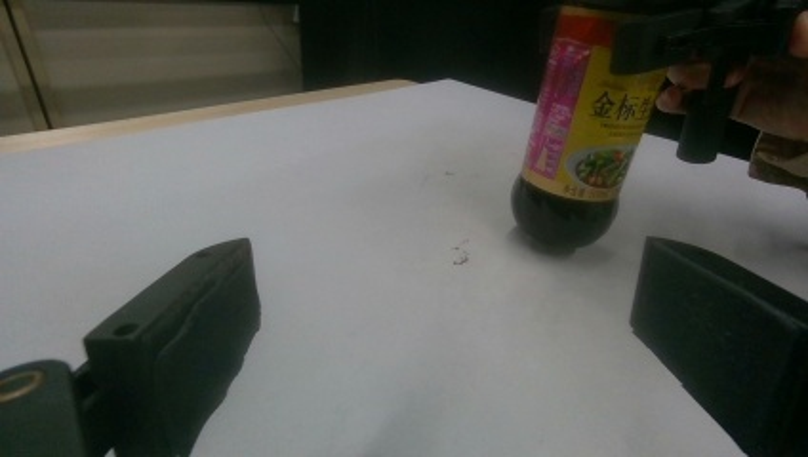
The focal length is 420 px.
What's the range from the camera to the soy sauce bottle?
9 inches

